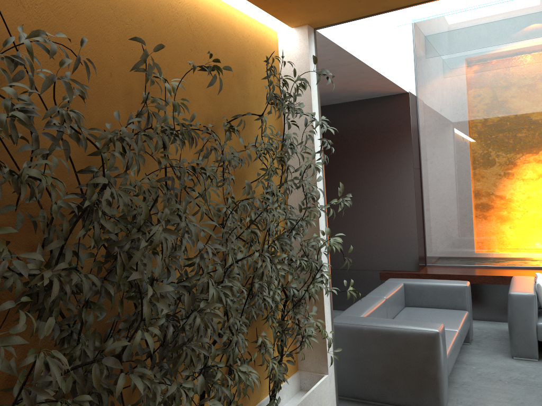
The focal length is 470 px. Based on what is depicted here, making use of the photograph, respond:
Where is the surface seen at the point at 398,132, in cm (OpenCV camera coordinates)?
(172, -95, 631)

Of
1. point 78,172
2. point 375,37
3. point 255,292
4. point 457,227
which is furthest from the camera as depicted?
point 457,227

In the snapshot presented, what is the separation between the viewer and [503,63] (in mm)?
6086

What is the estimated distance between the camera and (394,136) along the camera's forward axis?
634 centimetres

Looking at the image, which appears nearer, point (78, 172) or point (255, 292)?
point (78, 172)

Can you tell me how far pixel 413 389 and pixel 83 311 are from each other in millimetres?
2885

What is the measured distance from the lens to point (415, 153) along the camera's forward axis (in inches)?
251

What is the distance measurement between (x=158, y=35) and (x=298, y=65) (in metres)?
1.35

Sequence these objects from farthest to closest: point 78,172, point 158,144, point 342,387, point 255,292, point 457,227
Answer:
point 457,227, point 342,387, point 255,292, point 158,144, point 78,172

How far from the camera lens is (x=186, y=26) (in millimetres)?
2610

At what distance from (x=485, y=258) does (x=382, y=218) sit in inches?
57.5

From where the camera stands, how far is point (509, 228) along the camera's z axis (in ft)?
20.2

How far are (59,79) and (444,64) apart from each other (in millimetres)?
5974

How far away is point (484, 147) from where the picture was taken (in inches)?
246

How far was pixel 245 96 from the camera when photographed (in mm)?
3125

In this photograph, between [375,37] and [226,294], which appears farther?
[375,37]

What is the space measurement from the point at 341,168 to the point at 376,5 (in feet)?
12.1

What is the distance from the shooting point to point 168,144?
198 centimetres

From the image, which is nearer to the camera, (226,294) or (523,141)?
(226,294)

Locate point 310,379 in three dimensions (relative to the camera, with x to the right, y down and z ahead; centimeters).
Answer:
(30, 134, 355)

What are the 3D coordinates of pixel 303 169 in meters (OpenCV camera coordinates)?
(0.24, -0.25, 3.51)

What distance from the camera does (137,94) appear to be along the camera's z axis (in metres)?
2.26

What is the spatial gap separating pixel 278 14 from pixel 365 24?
1.80 m
